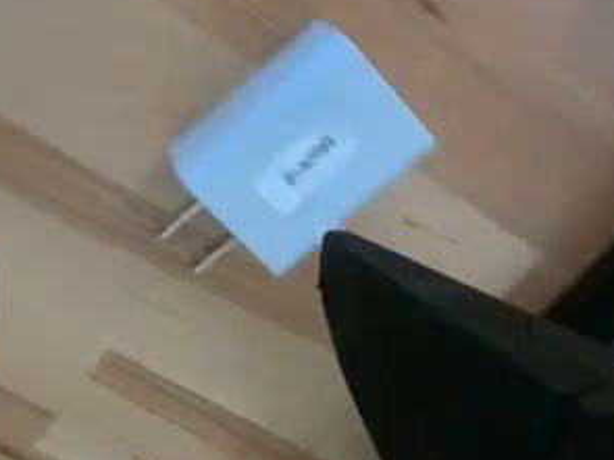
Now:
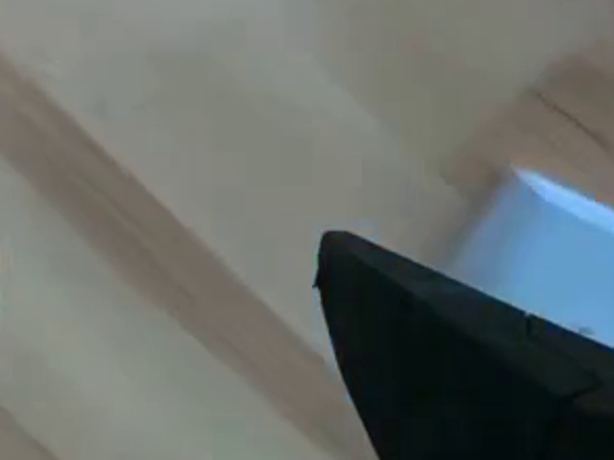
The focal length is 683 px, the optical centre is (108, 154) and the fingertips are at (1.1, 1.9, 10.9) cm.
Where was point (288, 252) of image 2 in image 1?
[17, 67]
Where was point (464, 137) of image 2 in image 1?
out of view
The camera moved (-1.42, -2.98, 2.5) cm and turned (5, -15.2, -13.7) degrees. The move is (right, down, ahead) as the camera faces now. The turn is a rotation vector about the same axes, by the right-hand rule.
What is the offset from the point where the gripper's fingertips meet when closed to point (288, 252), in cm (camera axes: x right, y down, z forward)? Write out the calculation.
Match in image 1: (17, 67)
Lens distortion: small
With the camera's turn undone = (17, 67) rotated by (-5, 15.2, 13.7) degrees = (214, 129)
Shift in y = 129 - 252 = -123 px
Pixels from centre = 129 - 154 = -25 px
Depth = (focal length × move down - pixels from centre × move ahead) / shift = (683 × (-2.98) - (-25) × 2.5) / (-123) = (-2035.34 - (-62.5)) / (-123) = -1972.84 / (-123) = 16.0 cm
Right of the camera = (x - centre x) × depth / focal length = (288 - 108) × 16.0 / 683 = 4.2 cm
Down from the camera = (y - centre y) × depth / focal length = (252 - 154) × 16.0 / 683 = 2.3 cm
From the fingertips = (right, down, depth) - fingertips = (4.2, 2.3, 16.0) - (1.1, 1.9, 10.9) = (3.1, 0.4, 5.1) cm
Between the fingers? no
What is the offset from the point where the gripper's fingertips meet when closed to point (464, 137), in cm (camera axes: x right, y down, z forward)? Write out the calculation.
Match in image 1: out of view, so can't triangulate
Estimated depth ≈ 14.1 cm
Right of the camera = (x - centre x) × depth / focal length = (464 - 108) × 14.1 / 683 = 7.3 cm
Down from the camera = (y - centre y) × depth / focal length = (137 - 154) × 14.1 / 683 = -0.4 cm
From the fingertips = (right, down, depth) - fingertips = (7.3, -0.4, 14.1) - (1.1, 1.9, 10.9) = (6.2, -2.3, 3.2) cm
Between the fingers? no
